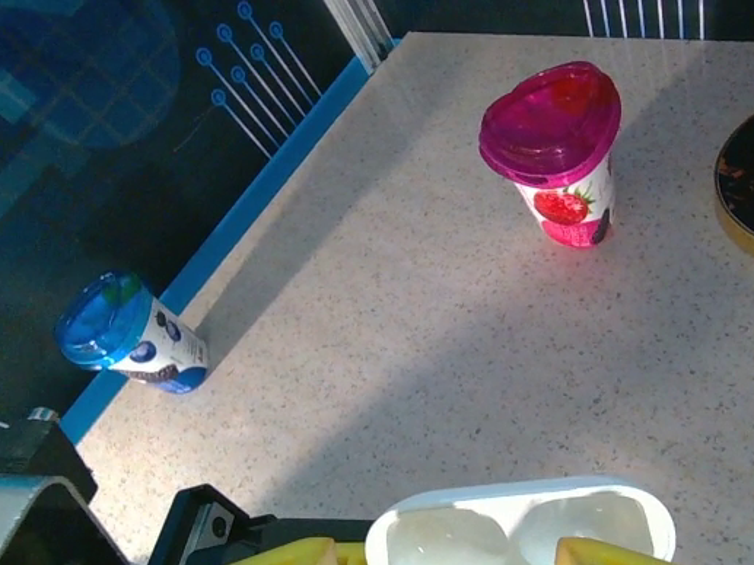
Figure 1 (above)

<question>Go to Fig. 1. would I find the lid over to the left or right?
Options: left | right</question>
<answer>right</answer>
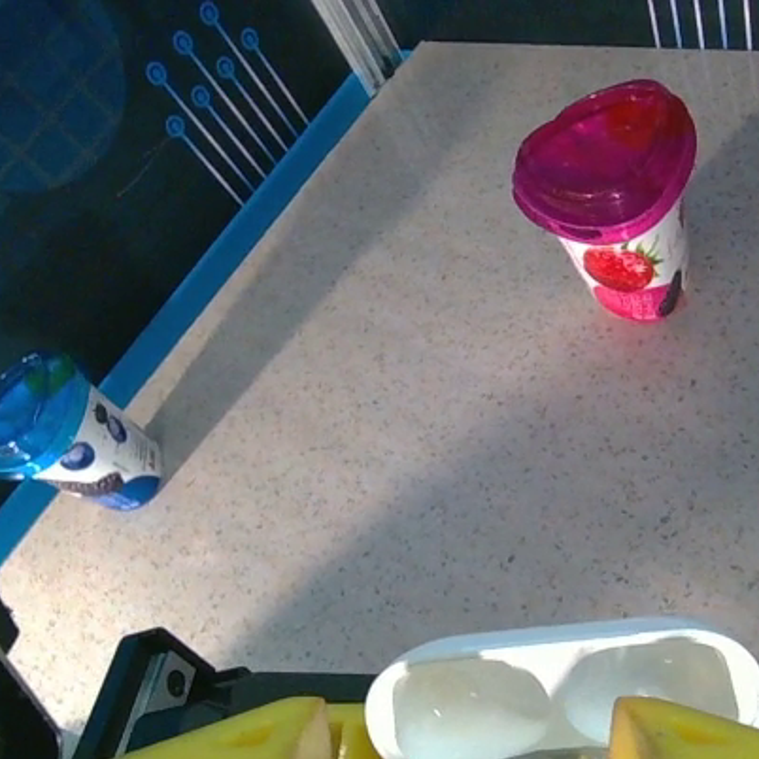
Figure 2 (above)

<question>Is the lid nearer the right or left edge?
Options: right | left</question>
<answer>right</answer>
